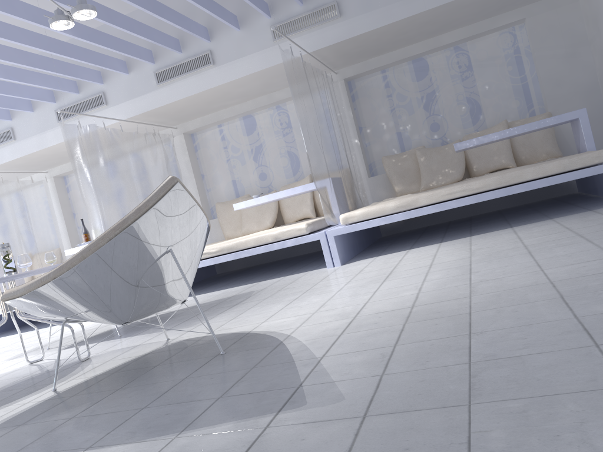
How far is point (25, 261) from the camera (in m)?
2.617
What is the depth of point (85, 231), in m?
6.130
